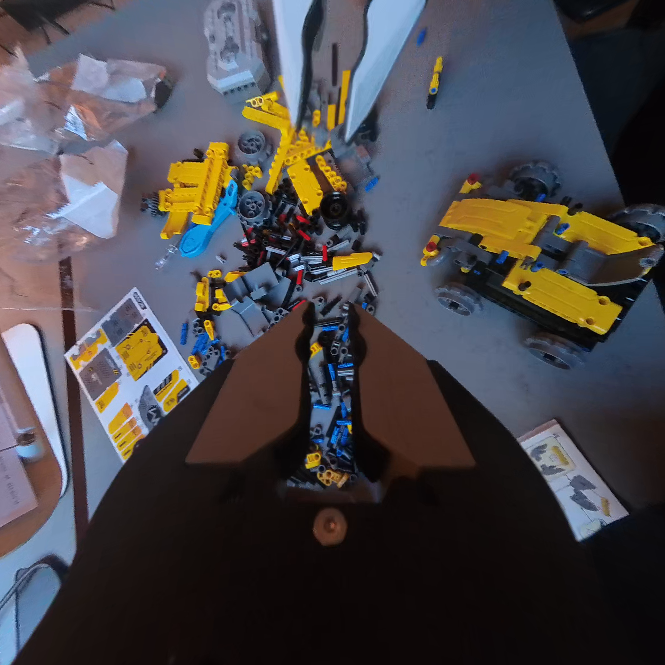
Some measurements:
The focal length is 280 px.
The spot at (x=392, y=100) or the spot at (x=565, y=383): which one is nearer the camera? The spot at (x=565, y=383)
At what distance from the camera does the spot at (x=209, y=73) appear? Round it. About 0.29 metres
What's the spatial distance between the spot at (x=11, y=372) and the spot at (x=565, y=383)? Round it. About 0.50 metres
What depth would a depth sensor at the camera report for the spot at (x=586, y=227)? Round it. About 0.20 metres
